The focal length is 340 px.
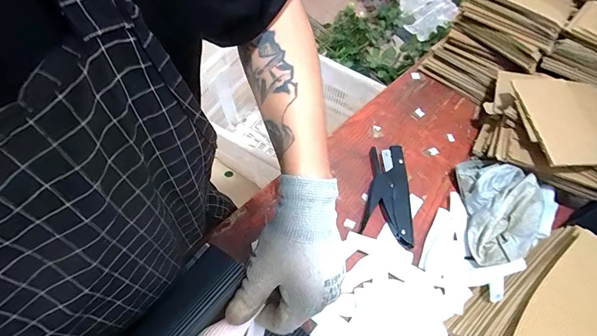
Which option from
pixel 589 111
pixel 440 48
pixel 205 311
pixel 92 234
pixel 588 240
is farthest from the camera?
pixel 440 48

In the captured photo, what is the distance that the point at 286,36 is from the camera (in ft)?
0.998

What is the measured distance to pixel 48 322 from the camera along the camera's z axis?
0.200m

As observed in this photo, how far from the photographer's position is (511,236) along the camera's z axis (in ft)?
1.456

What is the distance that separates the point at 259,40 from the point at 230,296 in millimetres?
227

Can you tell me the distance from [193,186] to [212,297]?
3.78 inches

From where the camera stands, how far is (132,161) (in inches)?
7.61

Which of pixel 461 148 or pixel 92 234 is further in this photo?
pixel 461 148

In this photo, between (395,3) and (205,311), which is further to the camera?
(395,3)

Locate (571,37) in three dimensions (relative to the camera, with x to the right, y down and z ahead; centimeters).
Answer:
(40.4, -19.2, 49.6)

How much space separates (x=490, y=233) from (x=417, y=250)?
3.77 inches

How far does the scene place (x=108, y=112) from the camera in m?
0.169

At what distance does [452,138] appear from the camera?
559 millimetres

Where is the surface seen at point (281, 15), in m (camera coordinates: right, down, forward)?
(-0.015, -0.138, 0.304)

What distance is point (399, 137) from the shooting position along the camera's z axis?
0.560m

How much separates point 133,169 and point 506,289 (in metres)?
0.439

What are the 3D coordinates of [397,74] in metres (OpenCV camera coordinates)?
(0.476, -0.451, 1.615)

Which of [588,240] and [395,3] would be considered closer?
[588,240]

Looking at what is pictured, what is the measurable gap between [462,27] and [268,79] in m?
0.422

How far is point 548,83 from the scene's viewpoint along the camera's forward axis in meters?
0.523

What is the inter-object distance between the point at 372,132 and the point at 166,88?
0.420 metres

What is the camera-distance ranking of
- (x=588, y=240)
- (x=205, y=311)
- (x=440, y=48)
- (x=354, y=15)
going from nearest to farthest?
(x=205, y=311), (x=588, y=240), (x=440, y=48), (x=354, y=15)

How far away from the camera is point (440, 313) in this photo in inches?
16.46
